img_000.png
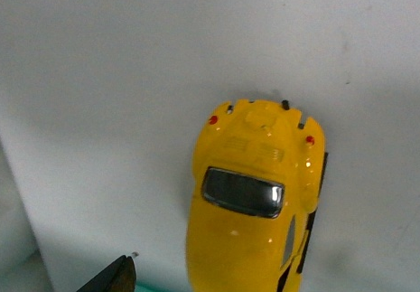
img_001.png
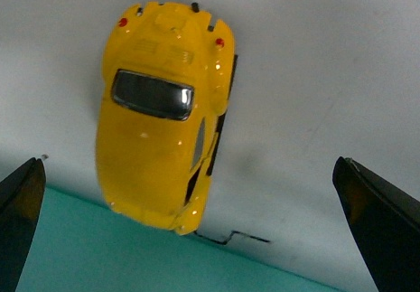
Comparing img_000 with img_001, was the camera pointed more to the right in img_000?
no

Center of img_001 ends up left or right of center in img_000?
right

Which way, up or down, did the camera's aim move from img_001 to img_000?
up

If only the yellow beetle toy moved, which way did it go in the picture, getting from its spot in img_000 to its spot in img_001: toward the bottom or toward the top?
toward the top

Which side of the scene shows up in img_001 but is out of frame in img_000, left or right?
right

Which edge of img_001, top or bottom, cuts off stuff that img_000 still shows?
top

